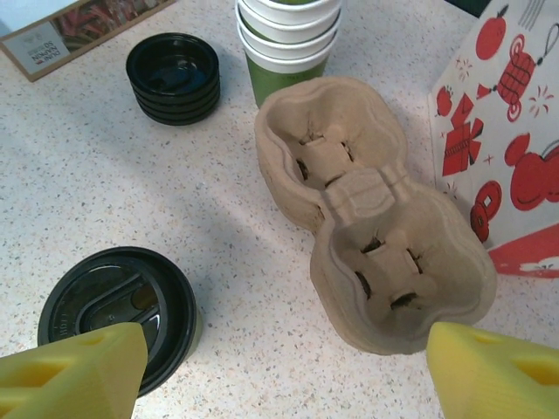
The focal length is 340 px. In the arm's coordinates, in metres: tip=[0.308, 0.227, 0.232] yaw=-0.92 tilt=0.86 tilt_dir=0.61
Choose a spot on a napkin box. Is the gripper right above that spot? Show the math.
Napkin box: at (52, 36)
Going straight down, the gripper lands at: (272, 352)
Error right in the image: about -0.242 m
Error up in the image: about 0.319 m
Image right, in the arm's axes = (cos(yaw), sin(yaw)) = (cos(-0.92), sin(-0.92)) = (0.606, -0.796)
Image up, in the arm's axes = (-sin(yaw), cos(yaw)) = (0.796, 0.606)
Move = error right * image right + error up * image up = -0.242 * (0.606, -0.796) + 0.319 * (0.796, 0.606) = (0.107, 0.386) m
New position = tip + move = (0.308, 0.227) + (0.107, 0.386) = (0.415, 0.613) m
Distance to move = sqrt(0.107^2 + 0.386^2) = 0.401 m
Lined up (within 0.02 m)? 0.401 >= 0.02, so no
